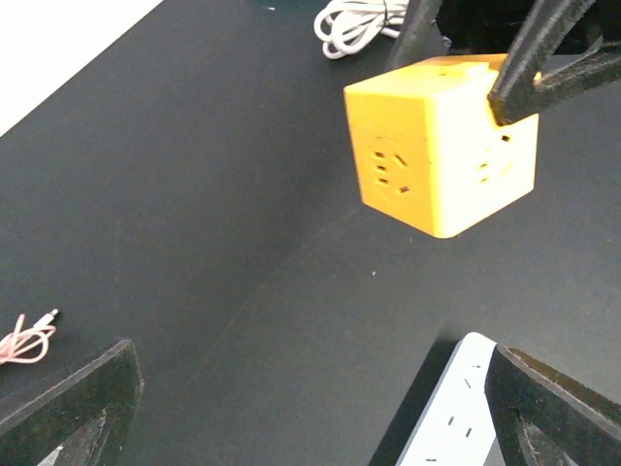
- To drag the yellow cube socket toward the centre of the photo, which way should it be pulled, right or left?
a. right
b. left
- b. left
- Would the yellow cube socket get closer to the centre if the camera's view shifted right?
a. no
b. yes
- b. yes
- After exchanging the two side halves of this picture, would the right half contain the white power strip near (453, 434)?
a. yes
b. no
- b. no
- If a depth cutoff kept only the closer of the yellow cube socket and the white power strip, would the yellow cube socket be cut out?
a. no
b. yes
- a. no
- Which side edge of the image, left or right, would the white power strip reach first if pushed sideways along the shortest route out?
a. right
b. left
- a. right
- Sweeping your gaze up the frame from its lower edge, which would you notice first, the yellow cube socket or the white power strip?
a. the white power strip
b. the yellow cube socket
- a. the white power strip
